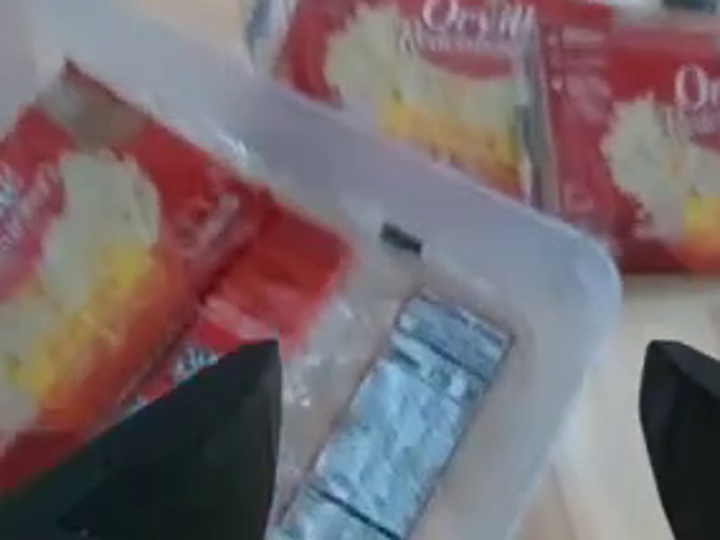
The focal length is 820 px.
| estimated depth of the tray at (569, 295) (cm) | 30.9 |
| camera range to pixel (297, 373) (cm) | 28.5 |
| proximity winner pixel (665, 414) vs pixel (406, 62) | pixel (665, 414) |
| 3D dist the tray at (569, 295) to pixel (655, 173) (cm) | 5.6 |
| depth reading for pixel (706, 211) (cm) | 30.5 |
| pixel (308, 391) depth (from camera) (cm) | 28.3 |
